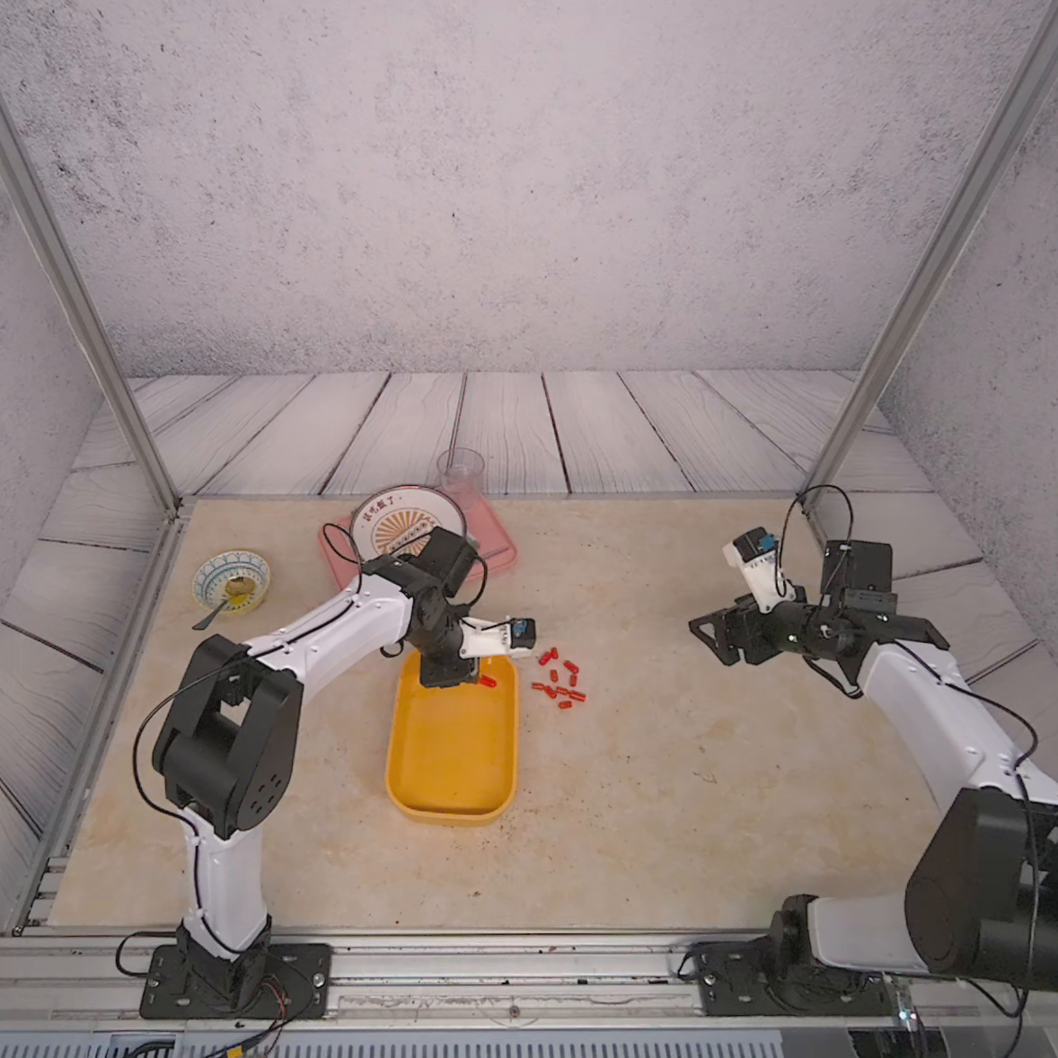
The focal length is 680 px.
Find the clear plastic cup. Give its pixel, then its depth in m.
(461, 470), 1.223 m
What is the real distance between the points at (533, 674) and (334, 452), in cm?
52.3
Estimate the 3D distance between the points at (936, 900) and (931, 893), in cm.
0.7
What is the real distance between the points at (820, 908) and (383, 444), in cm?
89.0
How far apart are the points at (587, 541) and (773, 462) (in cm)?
38.0
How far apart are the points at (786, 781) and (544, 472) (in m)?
0.624
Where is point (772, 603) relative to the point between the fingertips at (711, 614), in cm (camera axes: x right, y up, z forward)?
3.3, 2.3, -9.6
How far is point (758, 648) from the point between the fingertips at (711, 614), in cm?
10.6
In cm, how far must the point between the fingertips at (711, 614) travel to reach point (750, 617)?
10.8
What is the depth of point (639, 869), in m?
0.827
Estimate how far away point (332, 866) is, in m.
0.834
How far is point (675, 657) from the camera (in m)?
1.023
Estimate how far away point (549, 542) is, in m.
1.176
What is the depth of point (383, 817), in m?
0.868
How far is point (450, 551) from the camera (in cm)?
76.4
